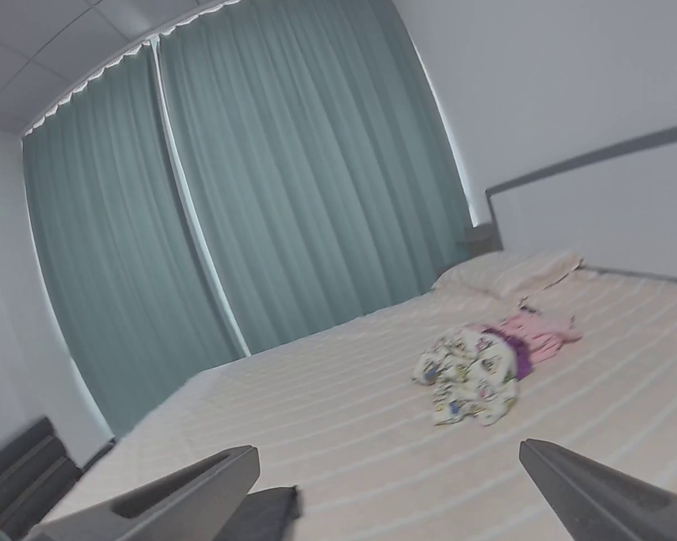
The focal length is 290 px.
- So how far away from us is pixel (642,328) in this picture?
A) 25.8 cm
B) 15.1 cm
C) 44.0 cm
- C)
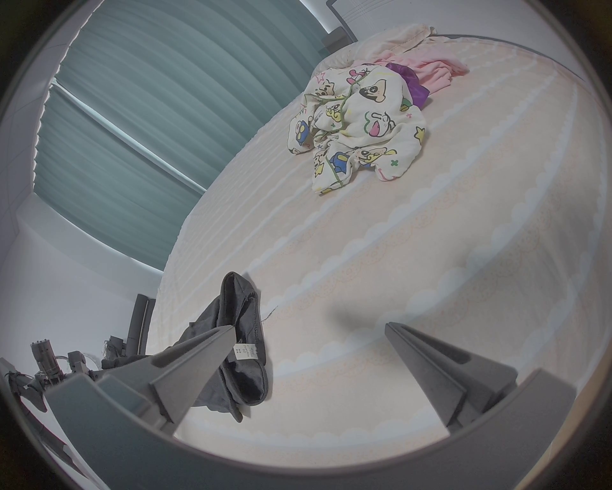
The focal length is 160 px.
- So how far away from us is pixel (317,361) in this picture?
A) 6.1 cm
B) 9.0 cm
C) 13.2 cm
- C)
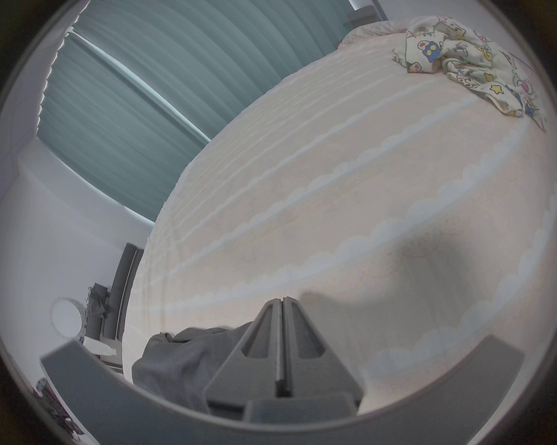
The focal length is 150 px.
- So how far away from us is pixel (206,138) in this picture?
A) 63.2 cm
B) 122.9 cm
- B)
